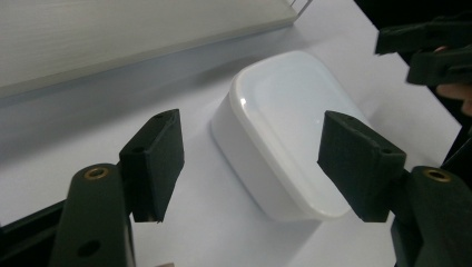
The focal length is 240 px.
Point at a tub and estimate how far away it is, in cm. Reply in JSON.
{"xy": [289, 134], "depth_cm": 16.9}
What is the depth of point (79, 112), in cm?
17.6
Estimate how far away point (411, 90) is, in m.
0.435
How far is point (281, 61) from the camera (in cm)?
19.8
